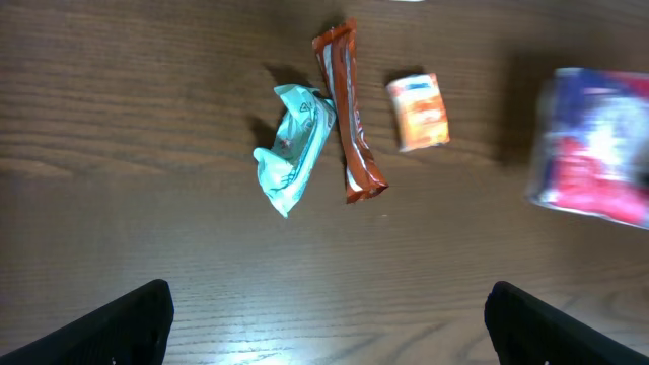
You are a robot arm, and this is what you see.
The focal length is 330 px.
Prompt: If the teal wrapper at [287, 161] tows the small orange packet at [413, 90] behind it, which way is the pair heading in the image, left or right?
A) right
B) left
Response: B

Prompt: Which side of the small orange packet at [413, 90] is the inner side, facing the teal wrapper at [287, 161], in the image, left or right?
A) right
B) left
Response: B

